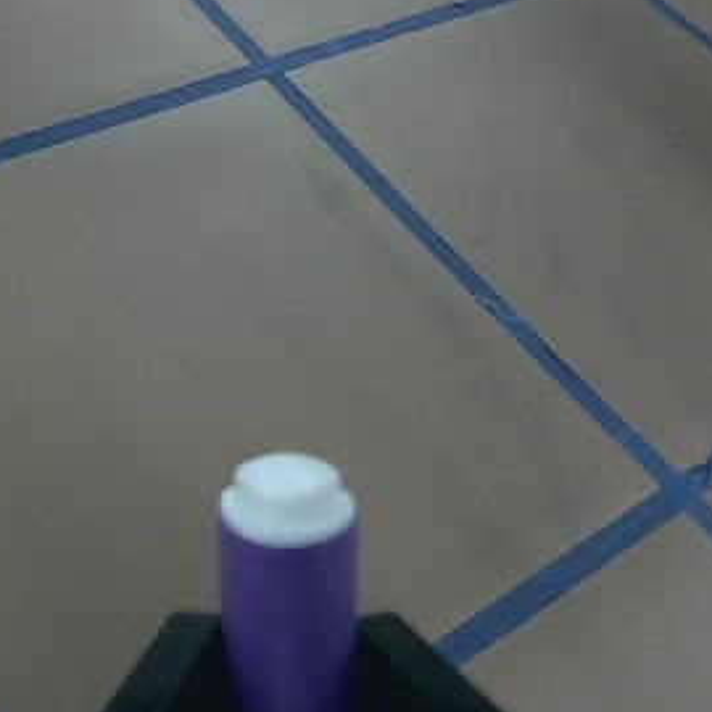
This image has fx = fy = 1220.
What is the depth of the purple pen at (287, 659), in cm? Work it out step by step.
Real span ≈ 1.4 cm
Edges: (228, 659), (352, 659)
Apparent span = 352 − 228 = 124 px
Depth = focal length × real span / apparent span = 1220 × 1.4 / 124 = 13.8 cm
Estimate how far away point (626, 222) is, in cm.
50.9
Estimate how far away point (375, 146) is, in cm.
51.1
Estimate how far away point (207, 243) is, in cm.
45.3
